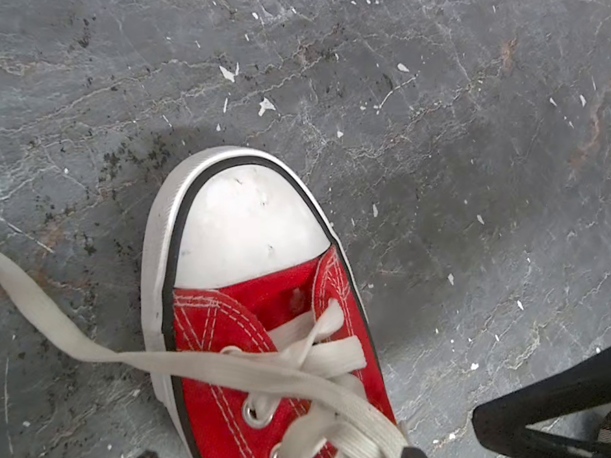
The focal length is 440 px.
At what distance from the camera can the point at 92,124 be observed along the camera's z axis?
0.595 feet

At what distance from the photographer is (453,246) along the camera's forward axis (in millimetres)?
269

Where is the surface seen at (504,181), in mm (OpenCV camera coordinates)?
(136, -31, 310)

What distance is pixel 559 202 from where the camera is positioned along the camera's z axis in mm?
335

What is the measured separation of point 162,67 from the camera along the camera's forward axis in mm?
204

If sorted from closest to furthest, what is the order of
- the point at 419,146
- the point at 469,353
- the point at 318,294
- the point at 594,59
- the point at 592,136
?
the point at 318,294, the point at 469,353, the point at 419,146, the point at 592,136, the point at 594,59

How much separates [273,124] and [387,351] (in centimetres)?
12.4

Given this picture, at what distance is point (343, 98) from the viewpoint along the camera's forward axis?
0.26 m

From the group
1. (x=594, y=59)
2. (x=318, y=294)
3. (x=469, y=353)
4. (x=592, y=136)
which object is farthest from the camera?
(x=594, y=59)

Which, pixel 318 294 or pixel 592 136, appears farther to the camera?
pixel 592 136

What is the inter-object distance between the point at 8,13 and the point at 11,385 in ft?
0.46

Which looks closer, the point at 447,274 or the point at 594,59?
the point at 447,274

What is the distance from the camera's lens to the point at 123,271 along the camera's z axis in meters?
0.17

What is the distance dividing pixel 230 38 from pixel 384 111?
0.10 metres

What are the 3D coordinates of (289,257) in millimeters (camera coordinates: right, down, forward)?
(-6, 10, 158)

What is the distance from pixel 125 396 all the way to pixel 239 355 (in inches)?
2.33

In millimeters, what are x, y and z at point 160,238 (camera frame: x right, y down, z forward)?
(-49, 3, 143)

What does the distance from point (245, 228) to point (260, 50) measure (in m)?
0.12

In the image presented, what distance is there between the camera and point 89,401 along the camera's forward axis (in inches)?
6.08

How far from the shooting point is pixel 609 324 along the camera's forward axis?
0.33m

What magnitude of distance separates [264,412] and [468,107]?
0.26 metres

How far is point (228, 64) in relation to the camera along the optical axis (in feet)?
0.73
